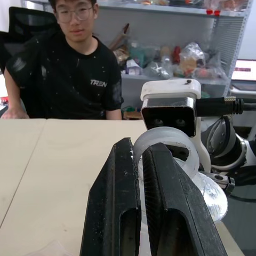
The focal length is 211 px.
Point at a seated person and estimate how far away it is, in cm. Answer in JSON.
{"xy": [73, 63], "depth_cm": 88.6}
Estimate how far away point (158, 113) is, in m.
0.162
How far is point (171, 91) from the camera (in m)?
0.158
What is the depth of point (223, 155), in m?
0.297
